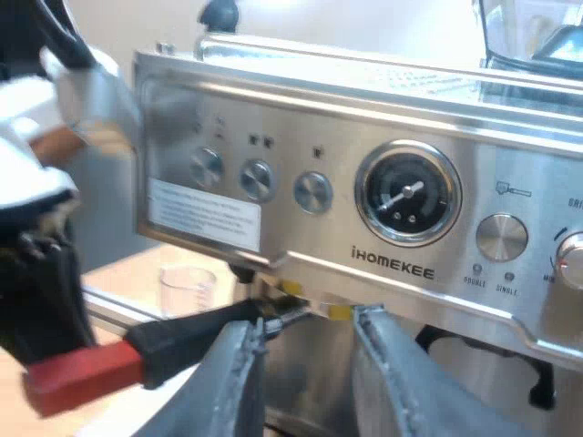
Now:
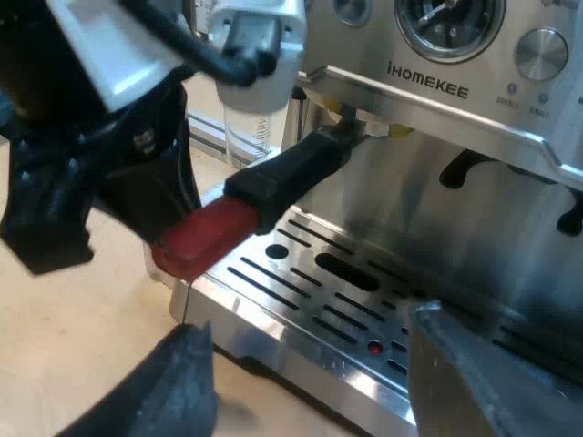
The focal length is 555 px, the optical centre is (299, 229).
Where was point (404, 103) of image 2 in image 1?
[368, 284]
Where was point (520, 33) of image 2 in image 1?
[479, 218]
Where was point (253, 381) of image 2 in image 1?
out of view
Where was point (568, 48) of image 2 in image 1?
[527, 230]
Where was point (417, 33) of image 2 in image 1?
[379, 220]
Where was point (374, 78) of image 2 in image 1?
[337, 262]
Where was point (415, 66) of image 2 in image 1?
[379, 250]
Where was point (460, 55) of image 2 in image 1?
[422, 239]
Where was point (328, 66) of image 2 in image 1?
[288, 252]
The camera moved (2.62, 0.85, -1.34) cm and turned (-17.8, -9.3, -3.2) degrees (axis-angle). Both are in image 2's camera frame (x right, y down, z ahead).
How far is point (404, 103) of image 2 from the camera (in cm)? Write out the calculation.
Same point in image 1: (368, 284)
Lens distortion: small
With the camera's turn undone = (368, 284) rotated by (17.8, 9.3, 3.2) degrees = (467, 115)
Parallax in x = 467 - 404 = 63 px
Pixels from centre = 467 - 299 = 168 px
Depth = (focal length * move right - pixels from centre * move ahead) / parallax = (555 * 2.62 - 168 * (-1.34)) / 63 = (1454.1 - (-225.12)) / 63 = 1679.22 / 63 = 26.7 cm
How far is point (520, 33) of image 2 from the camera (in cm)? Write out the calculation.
Same point in image 1: (479, 218)
Lens distortion: small
With the camera's turn undone = (479, 218) rotated by (17.8, 9.3, 3.2) degrees = (605, 45)
Parallax in x = 605 - 520 = 85 px
Pixels from centre = 605 - 299 = 306 px
Depth = (focal length * move right - pixels from centre * move ahead) / parallax = (555 * 2.62 - 306 * (-1.34)) / 85 = (1454.1 - (-410.04)) / 85 = 1864.14 / 85 = 21.9 cm
